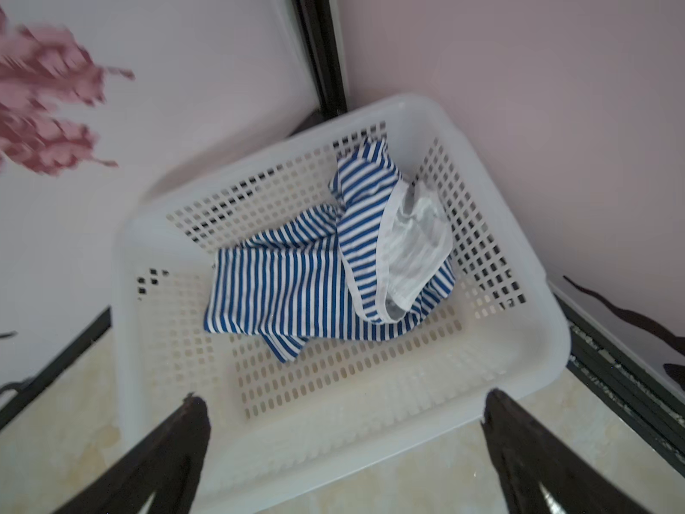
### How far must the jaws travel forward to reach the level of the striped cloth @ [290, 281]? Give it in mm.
Roughly 215mm

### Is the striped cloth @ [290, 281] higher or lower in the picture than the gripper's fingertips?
Higher

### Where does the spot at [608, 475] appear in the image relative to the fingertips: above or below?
Below

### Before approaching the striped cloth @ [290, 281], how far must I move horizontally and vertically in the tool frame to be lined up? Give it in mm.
68mm to the left; 88mm down

